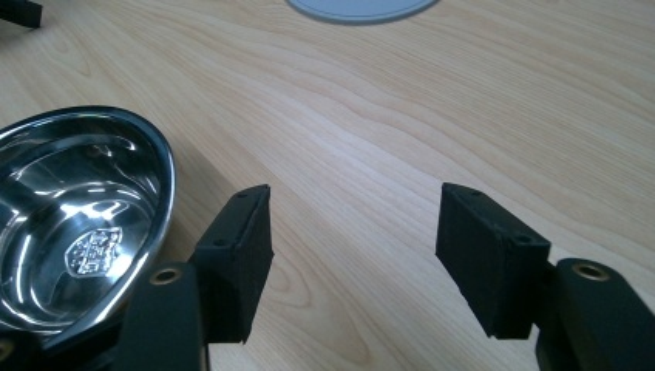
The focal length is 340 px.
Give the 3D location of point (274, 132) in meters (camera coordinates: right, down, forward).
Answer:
(-0.035, -0.035, 0.223)

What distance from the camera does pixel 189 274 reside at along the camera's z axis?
0.218 ft

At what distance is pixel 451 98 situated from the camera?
0.225m

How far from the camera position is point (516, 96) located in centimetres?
22.1

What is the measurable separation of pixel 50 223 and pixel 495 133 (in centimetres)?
27.0

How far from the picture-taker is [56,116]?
0.611ft

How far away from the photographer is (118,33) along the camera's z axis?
0.302m

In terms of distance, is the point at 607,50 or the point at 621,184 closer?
the point at 621,184

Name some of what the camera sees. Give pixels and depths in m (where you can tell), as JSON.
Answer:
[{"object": "bowl", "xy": [70, 192], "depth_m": 0.198}, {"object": "disc", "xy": [359, 6]}]

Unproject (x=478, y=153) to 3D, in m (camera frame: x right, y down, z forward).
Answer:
(0.091, -0.019, 0.201)

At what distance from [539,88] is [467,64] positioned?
0.050 metres

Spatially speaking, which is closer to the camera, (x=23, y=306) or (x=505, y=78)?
(x=23, y=306)

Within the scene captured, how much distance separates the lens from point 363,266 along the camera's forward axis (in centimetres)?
17.2

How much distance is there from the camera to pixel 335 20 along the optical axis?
27.7cm

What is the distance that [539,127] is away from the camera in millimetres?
207

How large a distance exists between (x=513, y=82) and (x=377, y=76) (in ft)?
0.302

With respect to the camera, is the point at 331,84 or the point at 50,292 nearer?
the point at 50,292

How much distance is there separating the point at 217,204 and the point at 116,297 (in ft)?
0.267
